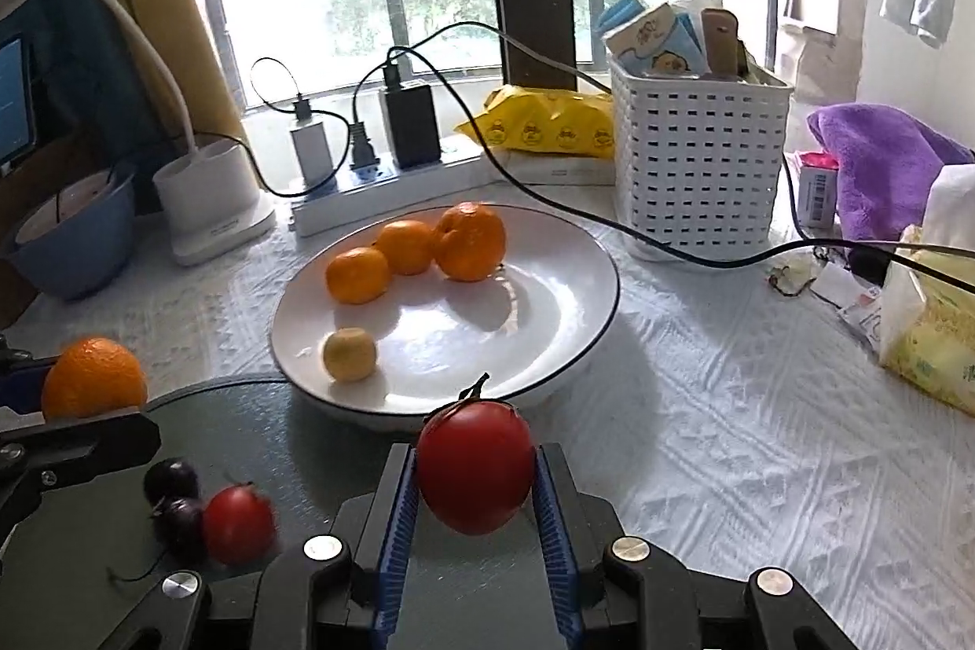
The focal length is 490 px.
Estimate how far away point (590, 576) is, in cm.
7.2
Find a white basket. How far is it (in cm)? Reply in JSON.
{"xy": [701, 163], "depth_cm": 23.5}
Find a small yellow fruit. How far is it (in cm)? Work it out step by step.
Pixel: (349, 353)
Opposite edges: (322, 361), (377, 348)
Apparent span = √((377 − 322)² + (361 − 348)²) = 57 px
Actual span ≈ 2.6 cm
Depth = focal length × actual span ÷ apparent span = 490 × 2.6 ÷ 57 = 22.4 cm
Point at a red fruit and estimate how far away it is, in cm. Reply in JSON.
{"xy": [239, 522], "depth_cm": 15.2}
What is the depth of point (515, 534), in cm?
16.6
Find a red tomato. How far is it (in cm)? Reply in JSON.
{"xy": [477, 467], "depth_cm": 10.7}
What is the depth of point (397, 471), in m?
0.105
